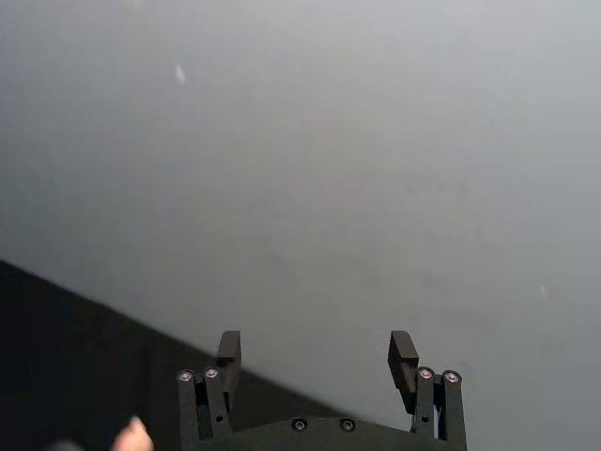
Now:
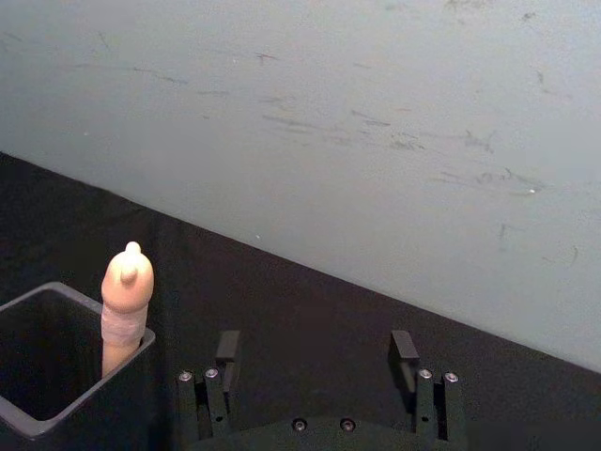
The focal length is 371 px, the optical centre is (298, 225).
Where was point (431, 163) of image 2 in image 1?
[398, 299]
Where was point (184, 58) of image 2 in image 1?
[188, 200]
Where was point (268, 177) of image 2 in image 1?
[256, 303]
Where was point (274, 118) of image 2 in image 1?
[263, 254]
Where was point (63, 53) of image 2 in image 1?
[85, 188]
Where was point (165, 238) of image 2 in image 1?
[159, 358]
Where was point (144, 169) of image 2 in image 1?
[144, 289]
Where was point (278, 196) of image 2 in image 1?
[265, 321]
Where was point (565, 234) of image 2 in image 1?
[520, 368]
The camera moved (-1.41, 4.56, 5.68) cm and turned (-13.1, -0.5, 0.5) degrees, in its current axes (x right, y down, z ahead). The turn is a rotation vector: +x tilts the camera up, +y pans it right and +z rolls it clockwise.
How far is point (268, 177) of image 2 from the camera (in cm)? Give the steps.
Same point in image 1: (256, 303)
Lens distortion: small
Without the rotation = (256, 303) rotated by (13.1, 0.5, -0.5) degrees = (260, 217)
Shift in y = 217 - 177 = 40 px
Pixels from centre = 217 - 225 = -8 px
Depth = (focal length · move down - pixels from centre · move ahead) / shift = (371 · 4.56 - (-8) · 5.68) / 40 = (1691.76 - (-45.44)) / 40 = 1737.2 / 40 = 43.4 cm
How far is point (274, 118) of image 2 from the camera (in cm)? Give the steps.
Same point in image 1: (263, 254)
Lens distortion: small
Without the rotation = (263, 254) rotated by (13.1, 0.5, -0.5) degrees = (266, 169)
Shift in y = 169 - 118 = 51 px
Pixels from centre = 169 - 225 = -56 px
Depth = (focal length · move down - pixels from centre · move ahead) / shift = (371 · 4.56 - (-56) · 5.68) / 51 = (1691.76 - (-318.08)) / 51 = 2009.84 / 51 = 39.4 cm
